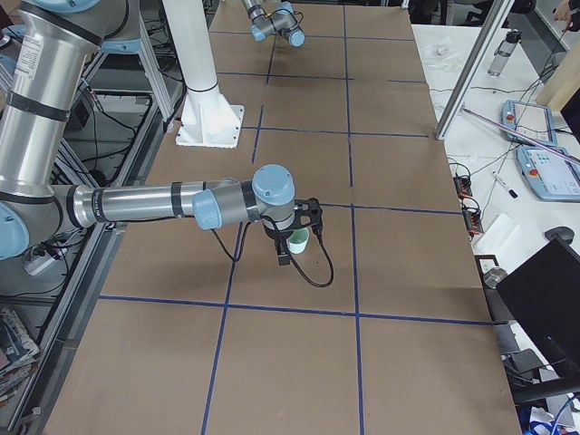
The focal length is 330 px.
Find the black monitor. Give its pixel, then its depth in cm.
(543, 293), 82.4 cm
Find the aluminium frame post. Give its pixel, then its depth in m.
(498, 15), 1.015 m
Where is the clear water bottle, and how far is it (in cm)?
(504, 51), 182.2 cm
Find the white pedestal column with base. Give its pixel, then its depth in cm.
(209, 120), 138.3 cm
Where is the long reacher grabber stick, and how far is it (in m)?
(547, 146), 1.521 m
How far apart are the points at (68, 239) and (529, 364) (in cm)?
226.3
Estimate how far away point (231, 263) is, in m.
1.105
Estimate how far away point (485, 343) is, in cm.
96.0
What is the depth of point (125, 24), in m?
0.631
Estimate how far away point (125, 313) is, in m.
1.010
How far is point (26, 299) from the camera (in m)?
1.786
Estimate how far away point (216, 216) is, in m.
0.620
